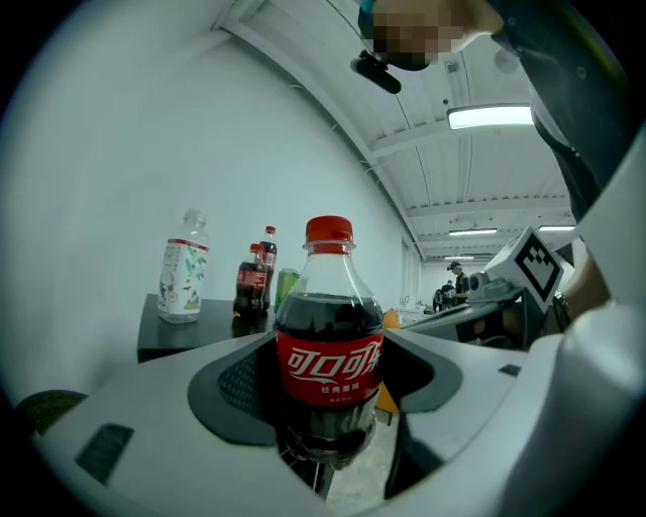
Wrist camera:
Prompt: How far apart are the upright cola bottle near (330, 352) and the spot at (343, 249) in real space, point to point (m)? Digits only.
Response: 0.062

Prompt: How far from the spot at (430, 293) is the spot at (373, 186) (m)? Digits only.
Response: 4.421

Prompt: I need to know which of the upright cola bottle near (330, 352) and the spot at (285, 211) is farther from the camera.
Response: spot at (285, 211)

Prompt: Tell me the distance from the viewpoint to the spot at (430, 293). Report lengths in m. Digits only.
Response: 4.527

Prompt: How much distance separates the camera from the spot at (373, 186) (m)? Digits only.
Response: 2.058

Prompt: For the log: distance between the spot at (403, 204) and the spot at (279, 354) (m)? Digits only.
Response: 3.405

